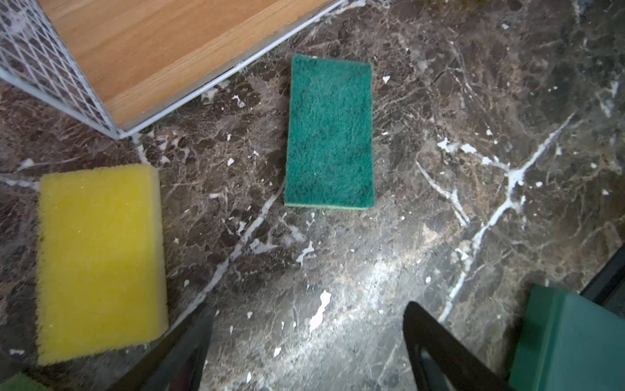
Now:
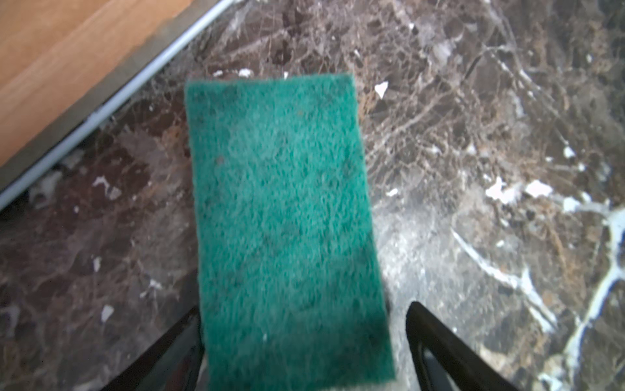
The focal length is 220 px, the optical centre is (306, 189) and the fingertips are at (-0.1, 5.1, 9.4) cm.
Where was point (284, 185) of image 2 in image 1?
[332, 108]
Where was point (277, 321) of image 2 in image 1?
[321, 168]
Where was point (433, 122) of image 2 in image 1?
[412, 101]
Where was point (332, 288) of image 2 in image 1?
[349, 159]
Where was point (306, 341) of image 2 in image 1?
[334, 180]
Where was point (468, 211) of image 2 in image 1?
[426, 152]
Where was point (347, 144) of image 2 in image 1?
[365, 96]
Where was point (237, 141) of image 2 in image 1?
[313, 84]
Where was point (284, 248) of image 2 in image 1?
[328, 136]
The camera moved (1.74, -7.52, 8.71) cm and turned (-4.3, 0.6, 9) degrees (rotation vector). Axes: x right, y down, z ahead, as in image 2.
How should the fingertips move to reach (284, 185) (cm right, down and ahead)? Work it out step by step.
Same point in image 1: (332, 108)
Lens distortion: small, but non-square pixels can throw off triangulation
Estimated depth ≈ 8.7 cm
Right of the camera = (x − centre x) × depth / focal length = (284 − 306) × 8.7 / 220 = -0.9 cm
Down from the camera = (y − centre y) × depth / focal length = (185 − 189) × 8.7 / 220 = -0.2 cm
From the fingertips = (right, down, depth) − fingertips = (-0.9, -0.2, 8.7) − (-0.1, 5.1, 9.4) = (-0.8, -5.3, -0.7) cm
Between the fingers? no
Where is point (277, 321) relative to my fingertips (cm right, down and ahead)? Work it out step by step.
Same point in image 1: (321, 168)
Lens distortion: small
Corrected for the turn = (321, 168) rotated by (4.3, -0.6, -9) degrees = (314, 149)
Shift in y = 149 − 321 = -172 px
Pixels from centre = 149 − 189 = -40 px
Depth = (focal length × move down − pixels from centre × move ahead) / shift = (220 × (-7.52) − (-40) × 8.71) / (-172) = (-1654.4 − (-348.4)) / (-172) = -1306 / (-172) = 7.6 cm
Right of the camera ≈ -1.0 cm
Down from the camera ≈ 4.3 cm
From the fingertips = (right, down, depth) − fingertips = (-1.0, 4.3, 7.6) − (-0.1, 5.1, 9.4) = (-0.9, -0.8, -1.8) cm
Between the fingers? maybe
